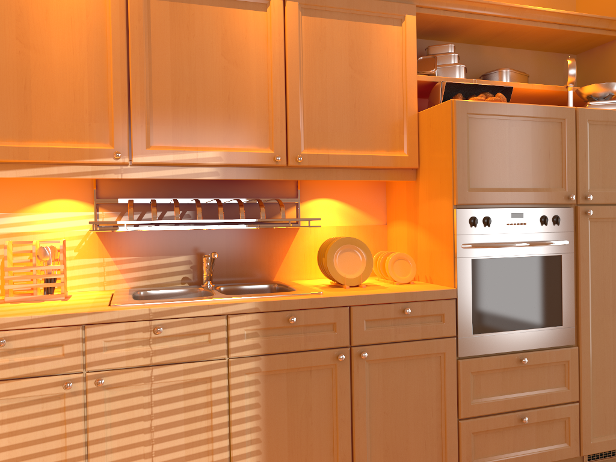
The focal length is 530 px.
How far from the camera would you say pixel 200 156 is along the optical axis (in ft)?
6.68

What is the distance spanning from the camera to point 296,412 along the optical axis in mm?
1892

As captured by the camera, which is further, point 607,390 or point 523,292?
point 607,390

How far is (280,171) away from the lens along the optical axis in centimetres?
217

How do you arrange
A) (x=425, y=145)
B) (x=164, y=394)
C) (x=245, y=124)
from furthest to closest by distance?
(x=425, y=145) → (x=245, y=124) → (x=164, y=394)

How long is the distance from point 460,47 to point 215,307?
1913mm

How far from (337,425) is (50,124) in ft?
4.87

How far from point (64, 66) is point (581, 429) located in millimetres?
2520

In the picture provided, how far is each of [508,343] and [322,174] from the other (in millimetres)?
1025

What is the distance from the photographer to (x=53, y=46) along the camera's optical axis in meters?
1.89

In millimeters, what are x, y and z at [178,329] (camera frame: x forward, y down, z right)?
(1754, 325, -426)

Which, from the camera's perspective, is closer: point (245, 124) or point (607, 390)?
point (245, 124)

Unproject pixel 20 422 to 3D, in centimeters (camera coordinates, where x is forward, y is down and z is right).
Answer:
(162, 58, -87)

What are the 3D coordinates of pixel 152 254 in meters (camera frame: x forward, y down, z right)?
(2.30, 0.10, -0.67)

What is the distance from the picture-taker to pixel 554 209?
2229mm

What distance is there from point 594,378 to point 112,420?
1.96m

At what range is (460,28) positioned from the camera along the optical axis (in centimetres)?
257

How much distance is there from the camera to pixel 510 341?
216 cm

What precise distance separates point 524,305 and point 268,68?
141cm

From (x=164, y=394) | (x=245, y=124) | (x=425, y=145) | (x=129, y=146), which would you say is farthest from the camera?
(x=425, y=145)

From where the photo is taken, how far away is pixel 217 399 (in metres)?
1.79

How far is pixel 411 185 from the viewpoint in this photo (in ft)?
7.89

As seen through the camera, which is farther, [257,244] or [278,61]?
[257,244]
